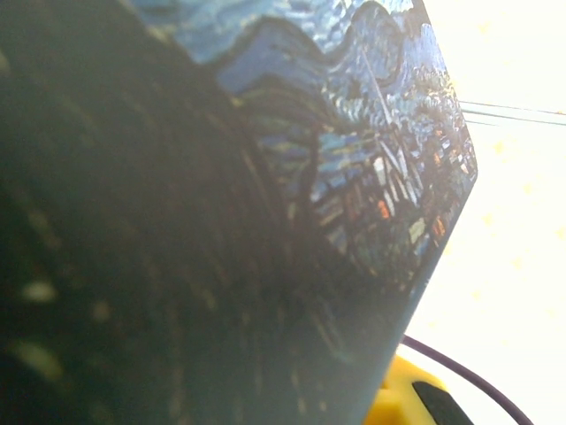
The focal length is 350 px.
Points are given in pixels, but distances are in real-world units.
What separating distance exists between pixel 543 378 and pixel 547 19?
552 millimetres

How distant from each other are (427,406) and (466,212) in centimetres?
68.3

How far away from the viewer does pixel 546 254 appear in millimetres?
613

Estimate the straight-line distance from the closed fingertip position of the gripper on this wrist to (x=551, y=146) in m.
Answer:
0.769

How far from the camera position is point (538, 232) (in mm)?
623

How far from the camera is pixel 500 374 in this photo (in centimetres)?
59.1

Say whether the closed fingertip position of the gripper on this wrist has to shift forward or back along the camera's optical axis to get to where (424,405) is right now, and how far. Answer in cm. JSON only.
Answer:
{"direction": "back", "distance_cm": 3.8}

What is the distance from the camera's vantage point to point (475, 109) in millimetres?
659

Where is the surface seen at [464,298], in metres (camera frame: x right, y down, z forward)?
(0.336, 0.154, 0.624)

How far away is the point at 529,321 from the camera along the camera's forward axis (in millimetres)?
598

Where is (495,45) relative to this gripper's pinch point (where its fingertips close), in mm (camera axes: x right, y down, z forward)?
(322, -284, 419)

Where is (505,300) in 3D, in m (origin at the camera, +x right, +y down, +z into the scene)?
(0.402, 0.155, 0.611)

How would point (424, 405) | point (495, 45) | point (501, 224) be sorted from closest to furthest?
point (424, 405)
point (495, 45)
point (501, 224)

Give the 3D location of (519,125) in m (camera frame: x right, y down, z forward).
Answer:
(0.453, -0.165, 0.647)

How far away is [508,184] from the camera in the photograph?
2.126 ft

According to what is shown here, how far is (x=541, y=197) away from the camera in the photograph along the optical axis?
2.076ft

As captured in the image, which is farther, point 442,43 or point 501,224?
point 501,224

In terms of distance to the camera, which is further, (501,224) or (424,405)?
(501,224)

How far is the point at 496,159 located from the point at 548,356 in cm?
35.5

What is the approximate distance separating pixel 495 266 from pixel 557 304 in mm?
112

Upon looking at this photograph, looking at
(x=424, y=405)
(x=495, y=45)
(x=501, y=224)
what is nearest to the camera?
(x=424, y=405)

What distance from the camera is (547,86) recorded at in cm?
56.8

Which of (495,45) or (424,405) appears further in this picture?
(495,45)

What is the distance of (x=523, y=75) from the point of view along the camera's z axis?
55.7cm

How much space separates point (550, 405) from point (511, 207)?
0.335 meters

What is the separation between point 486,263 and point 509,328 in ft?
0.378
